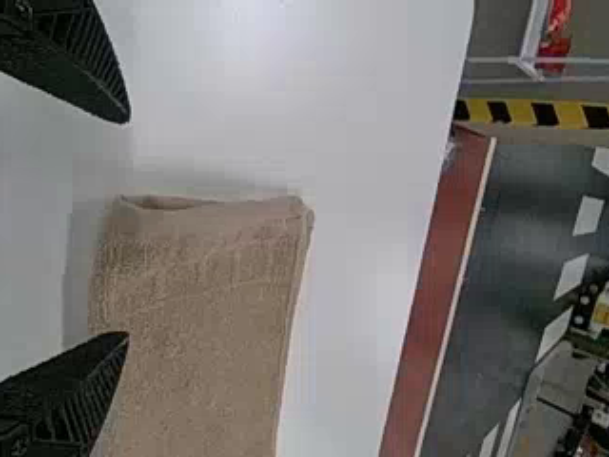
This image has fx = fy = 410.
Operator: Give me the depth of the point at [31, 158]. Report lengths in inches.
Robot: It's about 7.6 inches away.
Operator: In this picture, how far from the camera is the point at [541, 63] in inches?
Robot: 63.2 inches or so.
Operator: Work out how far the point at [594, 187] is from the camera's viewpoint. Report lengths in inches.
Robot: That's 241.7 inches.
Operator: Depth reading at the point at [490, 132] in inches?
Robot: Roughly 95.2 inches from the viewpoint.
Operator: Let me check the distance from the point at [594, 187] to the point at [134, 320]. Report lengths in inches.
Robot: Around 290.3 inches.
